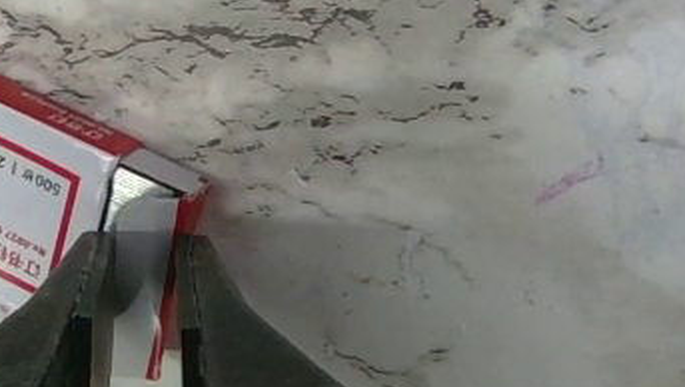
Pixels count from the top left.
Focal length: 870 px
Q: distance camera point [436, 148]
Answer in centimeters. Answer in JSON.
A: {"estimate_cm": 13.8}
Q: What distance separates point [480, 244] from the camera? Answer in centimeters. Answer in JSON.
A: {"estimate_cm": 14.1}
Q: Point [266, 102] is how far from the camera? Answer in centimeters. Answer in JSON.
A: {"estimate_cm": 14.3}
